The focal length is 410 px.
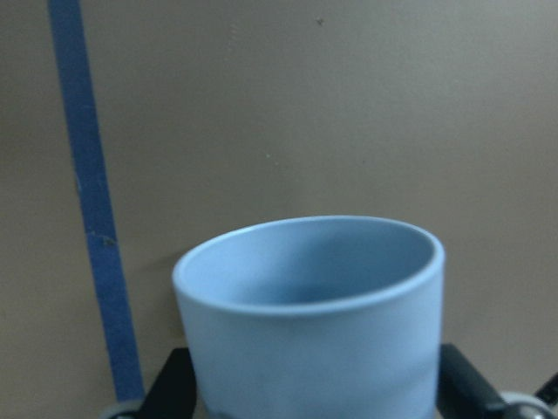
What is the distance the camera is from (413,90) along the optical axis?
173 millimetres

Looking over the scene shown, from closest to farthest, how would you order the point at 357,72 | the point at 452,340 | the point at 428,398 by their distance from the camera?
the point at 428,398 < the point at 357,72 < the point at 452,340

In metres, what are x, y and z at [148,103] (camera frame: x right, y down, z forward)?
(-0.047, -0.038, 0.145)

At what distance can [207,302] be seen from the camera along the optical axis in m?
0.116

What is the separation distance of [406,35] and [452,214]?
81mm

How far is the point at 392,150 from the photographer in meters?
0.174

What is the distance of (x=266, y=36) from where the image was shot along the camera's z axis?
6.04 inches

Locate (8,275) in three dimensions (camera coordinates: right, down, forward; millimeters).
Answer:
(-93, 22, 138)

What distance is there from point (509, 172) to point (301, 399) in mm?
151

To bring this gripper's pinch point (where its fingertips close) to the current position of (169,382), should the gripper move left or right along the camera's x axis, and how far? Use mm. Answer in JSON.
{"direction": "left", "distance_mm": 45}

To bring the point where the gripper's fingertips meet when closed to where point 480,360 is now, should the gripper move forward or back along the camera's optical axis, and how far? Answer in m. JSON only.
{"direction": "forward", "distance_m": 0.039}

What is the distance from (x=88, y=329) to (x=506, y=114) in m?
0.200

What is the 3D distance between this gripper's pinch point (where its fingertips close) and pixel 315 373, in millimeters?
58

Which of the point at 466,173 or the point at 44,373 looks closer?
the point at 44,373

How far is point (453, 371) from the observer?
127 mm

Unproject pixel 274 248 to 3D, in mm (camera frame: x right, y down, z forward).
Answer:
(-3, 15, 159)

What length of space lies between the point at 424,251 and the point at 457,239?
0.100 feet

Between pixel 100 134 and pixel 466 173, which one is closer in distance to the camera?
pixel 100 134

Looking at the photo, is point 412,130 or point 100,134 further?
point 412,130

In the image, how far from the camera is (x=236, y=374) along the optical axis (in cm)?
10.9

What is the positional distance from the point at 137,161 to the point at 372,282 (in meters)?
0.101

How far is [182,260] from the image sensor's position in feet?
0.482

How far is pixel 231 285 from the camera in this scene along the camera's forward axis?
15.1 cm

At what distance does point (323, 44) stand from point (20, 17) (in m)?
0.106

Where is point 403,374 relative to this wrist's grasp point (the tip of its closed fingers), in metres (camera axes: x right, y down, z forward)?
(0.024, -0.009, -0.042)

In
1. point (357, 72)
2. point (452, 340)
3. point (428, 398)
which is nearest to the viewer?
point (428, 398)

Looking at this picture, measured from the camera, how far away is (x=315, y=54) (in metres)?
0.160
